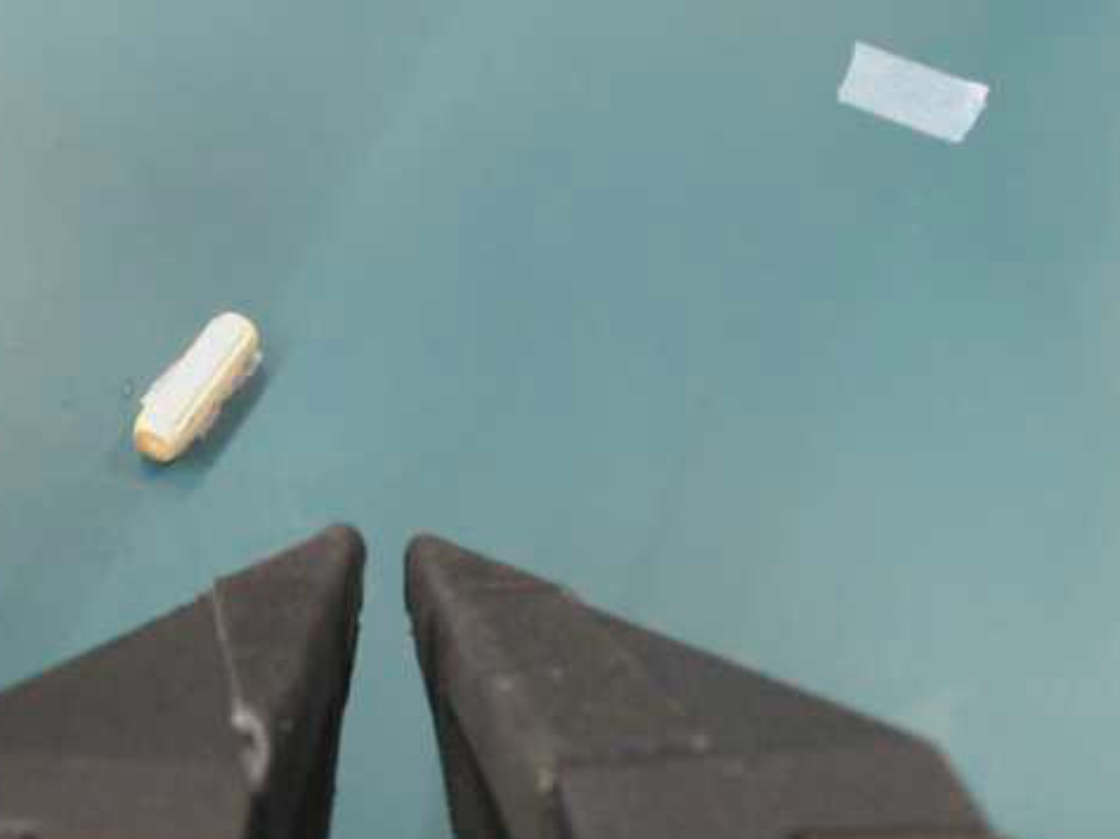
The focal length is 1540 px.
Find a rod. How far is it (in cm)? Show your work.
Location: (197, 386)
Edges: (170, 364), (220, 410)
Apparent size = sqrt((220 - 170)^2 + (410 - 364)^2) = 68 px
Real size: about 1.0 cm
Depth = focal length * real size / apparent size = 1540 * 1.0 / 68 = 22.6 cm
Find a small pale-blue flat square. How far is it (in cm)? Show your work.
Location: (915, 88)
Edges: (844, 72), (978, 118)
Apparent size = sqrt((978 - 844)^2 + (118 - 72)^2) = 142 px
Real size: about 2.8 cm
Depth = focal length * real size / apparent size = 1540 * 2.8 / 142 = 30.4 cm
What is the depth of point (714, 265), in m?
0.270
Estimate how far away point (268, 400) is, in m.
0.235
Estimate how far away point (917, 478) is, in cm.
25.6
